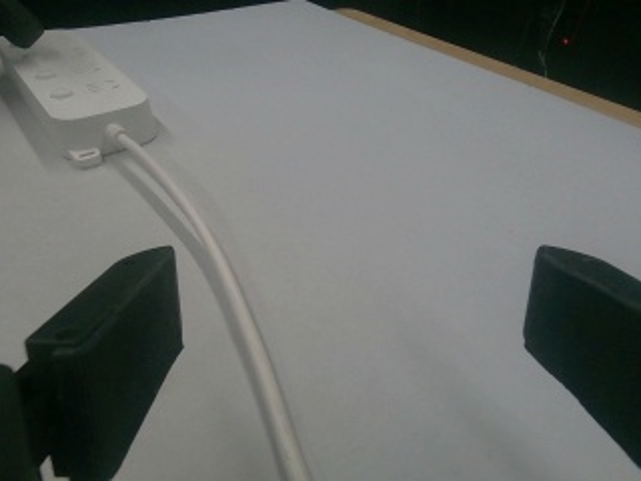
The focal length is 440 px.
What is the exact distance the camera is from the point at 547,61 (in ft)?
6.977

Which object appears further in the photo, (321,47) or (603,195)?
(321,47)

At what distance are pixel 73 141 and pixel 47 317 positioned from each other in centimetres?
14.1

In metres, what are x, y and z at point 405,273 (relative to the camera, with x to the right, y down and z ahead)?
(0.046, 0.018, 0.237)

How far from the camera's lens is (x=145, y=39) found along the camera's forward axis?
1.627 feet

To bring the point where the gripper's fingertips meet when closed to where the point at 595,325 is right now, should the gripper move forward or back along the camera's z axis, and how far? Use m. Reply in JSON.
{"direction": "back", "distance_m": 0.032}

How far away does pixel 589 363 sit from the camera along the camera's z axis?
0.270 ft

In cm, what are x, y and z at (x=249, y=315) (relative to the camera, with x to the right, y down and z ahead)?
(-3.2, 3.4, 19.5)

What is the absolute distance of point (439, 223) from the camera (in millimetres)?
273

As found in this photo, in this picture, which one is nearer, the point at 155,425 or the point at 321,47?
the point at 155,425

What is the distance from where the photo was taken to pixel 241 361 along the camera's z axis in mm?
186

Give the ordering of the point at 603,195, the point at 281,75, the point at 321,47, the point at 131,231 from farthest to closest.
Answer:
1. the point at 321,47
2. the point at 281,75
3. the point at 603,195
4. the point at 131,231

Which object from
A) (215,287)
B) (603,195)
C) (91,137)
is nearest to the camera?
(215,287)

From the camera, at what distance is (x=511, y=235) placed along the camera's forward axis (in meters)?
0.271

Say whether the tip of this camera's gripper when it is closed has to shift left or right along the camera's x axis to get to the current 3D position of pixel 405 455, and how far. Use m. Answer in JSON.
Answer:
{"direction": "right", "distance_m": 0.027}

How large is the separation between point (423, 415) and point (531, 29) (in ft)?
7.851

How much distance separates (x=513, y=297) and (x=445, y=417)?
85 millimetres

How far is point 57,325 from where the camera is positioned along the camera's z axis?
0.064 metres

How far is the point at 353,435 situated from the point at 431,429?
3.1 centimetres

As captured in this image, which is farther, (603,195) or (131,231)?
(603,195)

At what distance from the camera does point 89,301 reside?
2.81 inches

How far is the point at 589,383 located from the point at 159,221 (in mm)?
226

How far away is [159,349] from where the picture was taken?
0.273ft

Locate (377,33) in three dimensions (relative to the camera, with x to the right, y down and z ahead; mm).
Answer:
(76, -277, 583)

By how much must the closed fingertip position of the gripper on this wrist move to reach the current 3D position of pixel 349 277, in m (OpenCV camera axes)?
(0.011, 0.011, 0.119)

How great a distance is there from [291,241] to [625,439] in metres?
0.190

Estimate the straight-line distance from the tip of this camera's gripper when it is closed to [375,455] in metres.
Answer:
0.089
